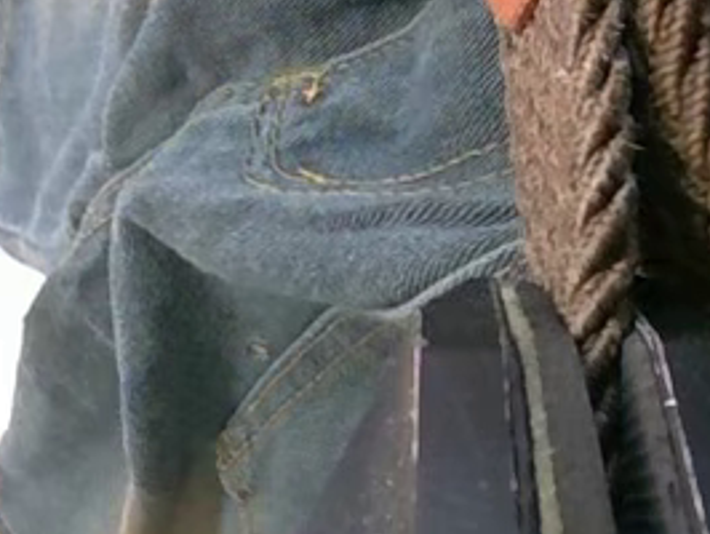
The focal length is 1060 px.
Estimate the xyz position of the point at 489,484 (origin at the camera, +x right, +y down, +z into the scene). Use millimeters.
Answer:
(8, 13, 64)

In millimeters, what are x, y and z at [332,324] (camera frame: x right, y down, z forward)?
(-4, 12, 210)

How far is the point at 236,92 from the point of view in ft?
0.777

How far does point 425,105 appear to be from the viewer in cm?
17.8

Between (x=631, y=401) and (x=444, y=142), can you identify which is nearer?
(x=631, y=401)

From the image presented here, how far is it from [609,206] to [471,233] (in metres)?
0.072

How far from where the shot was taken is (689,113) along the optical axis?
8.2 centimetres

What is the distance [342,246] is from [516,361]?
0.102 meters

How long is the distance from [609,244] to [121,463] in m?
0.258

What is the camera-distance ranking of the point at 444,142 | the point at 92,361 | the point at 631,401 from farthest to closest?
the point at 92,361, the point at 444,142, the point at 631,401

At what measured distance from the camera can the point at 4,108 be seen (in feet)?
1.484

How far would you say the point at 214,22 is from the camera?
0.242 metres

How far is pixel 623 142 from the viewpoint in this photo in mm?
81

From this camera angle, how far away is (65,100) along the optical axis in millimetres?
393

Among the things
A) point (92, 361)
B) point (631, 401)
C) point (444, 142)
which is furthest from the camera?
point (92, 361)

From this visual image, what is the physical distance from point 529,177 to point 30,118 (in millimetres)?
366

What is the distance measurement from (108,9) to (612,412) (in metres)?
0.310

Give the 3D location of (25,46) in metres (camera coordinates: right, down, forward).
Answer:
(-0.131, -0.088, 0.438)

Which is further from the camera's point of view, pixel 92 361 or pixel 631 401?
pixel 92 361

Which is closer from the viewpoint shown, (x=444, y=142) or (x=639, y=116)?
(x=639, y=116)

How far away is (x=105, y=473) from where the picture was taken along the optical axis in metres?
0.328

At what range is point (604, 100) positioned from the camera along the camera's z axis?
0.081 metres
